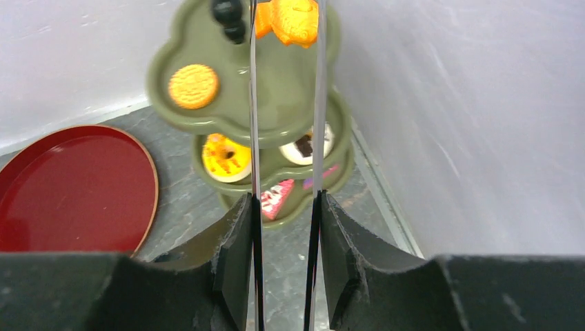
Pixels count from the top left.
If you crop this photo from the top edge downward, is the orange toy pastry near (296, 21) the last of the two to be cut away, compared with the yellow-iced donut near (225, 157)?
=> no
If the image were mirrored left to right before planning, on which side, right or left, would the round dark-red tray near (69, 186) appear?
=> right
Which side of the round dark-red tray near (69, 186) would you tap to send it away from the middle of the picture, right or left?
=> right
